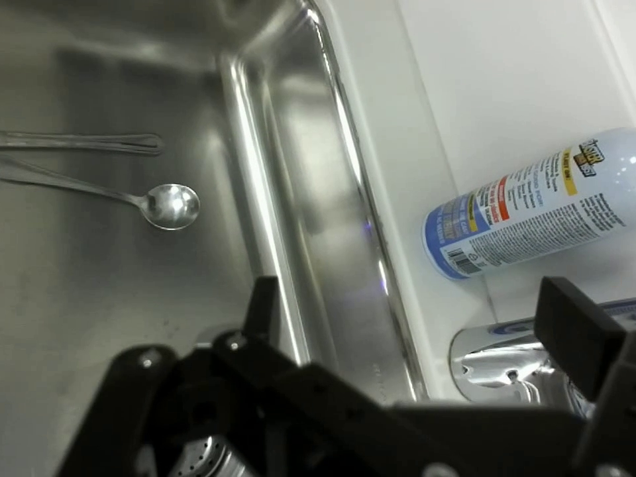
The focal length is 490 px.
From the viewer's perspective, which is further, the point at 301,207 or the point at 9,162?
the point at 301,207

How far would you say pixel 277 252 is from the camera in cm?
46.1

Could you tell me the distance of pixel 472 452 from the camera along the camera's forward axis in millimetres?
84

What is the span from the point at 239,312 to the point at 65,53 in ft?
0.879

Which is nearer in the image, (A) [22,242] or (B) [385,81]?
(A) [22,242]

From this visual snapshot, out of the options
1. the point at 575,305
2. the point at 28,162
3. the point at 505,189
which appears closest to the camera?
the point at 575,305

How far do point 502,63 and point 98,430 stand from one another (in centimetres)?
45.0

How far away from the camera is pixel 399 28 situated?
0.513 m

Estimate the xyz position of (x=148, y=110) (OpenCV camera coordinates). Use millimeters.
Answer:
(-155, -117, 446)

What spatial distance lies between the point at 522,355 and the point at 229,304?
9.59 inches

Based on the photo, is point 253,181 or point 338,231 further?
point 253,181

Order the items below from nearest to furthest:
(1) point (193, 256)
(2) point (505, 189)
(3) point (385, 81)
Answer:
(2) point (505, 189) → (1) point (193, 256) → (3) point (385, 81)

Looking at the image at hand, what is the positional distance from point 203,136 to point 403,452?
43.8cm

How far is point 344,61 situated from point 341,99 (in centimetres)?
3.7

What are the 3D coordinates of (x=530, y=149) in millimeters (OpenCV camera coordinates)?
(180, -75, 413)

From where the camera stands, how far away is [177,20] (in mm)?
472

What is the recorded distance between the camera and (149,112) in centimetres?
44.6

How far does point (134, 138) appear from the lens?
0.430 meters

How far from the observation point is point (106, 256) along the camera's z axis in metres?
0.387

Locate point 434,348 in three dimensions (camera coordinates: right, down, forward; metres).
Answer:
(0.090, 0.085, 0.374)

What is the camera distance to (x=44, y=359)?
34.2 cm

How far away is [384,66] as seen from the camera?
475mm

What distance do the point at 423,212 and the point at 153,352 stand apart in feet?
1.126
